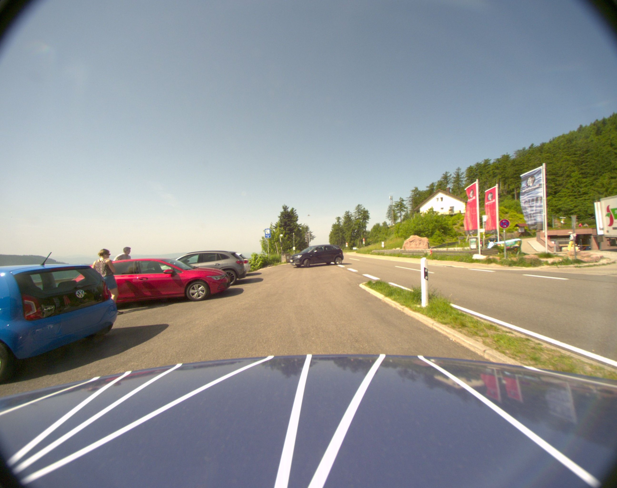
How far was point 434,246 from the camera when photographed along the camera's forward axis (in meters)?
34.7

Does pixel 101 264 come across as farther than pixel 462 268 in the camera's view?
No

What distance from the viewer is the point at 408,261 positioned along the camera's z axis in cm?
2077

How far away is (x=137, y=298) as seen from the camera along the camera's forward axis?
244 inches

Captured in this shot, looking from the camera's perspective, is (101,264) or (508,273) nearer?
(101,264)

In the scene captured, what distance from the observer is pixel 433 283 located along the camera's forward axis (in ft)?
28.5

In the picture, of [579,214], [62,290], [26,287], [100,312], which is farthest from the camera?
[579,214]

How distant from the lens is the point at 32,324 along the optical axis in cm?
290

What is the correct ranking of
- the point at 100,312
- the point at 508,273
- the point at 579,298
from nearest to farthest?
the point at 100,312 < the point at 579,298 < the point at 508,273

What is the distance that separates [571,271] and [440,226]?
3280 cm

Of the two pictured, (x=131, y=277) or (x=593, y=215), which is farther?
(x=593, y=215)

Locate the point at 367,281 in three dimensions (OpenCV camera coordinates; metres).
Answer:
(2.59, 1.54, 9.70)

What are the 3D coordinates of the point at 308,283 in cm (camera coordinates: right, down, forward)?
(-5, 163, 963)

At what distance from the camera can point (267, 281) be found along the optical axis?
10762mm

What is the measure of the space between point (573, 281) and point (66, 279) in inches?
611

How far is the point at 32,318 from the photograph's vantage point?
9.57 feet

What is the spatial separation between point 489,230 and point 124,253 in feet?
83.0

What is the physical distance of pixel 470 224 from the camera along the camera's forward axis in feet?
56.8

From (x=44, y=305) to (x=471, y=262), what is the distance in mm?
20044

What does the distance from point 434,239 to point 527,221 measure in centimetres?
2298

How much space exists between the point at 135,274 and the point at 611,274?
18.9 metres

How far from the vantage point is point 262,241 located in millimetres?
27203

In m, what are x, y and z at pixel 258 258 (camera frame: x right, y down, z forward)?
(-4.64, 1.07, 19.64)
